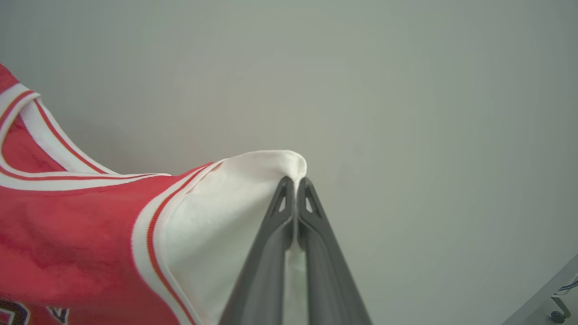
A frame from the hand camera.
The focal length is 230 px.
Camera-to-pixel (397, 203) range?
[A] 9cm
[B] 14cm
[C] 20cm
[D] 30cm
[D]
What's the z-distance of pixel (509, 71) from the camera?
[A] 24cm
[B] 5cm
[C] 9cm
[D] 14cm
[A]
Need the closer of pixel (369, 32) and pixel (422, 265) to the camera.
[A] pixel (369, 32)
[B] pixel (422, 265)
[A]
What's the spatial distance between pixel (422, 265) and pixel (460, 222)?
[A] 8cm
[B] 12cm
[A]
Along the optical axis, what's the offset from pixel (379, 68) to pixel (460, 222)?
[A] 2cm
[B] 1cm
[C] 9cm
[D] 4cm
[D]
Tell me how far into the scene pixel (320, 55) sits, measured from the camera.
[A] 5cm
[B] 15cm
[C] 25cm
[D] 9cm
[C]
Using depth, how far is pixel (509, 71) from pixel (397, 203)?
[A] 73cm
[B] 19cm
[C] 38cm
[D] 10cm
[B]
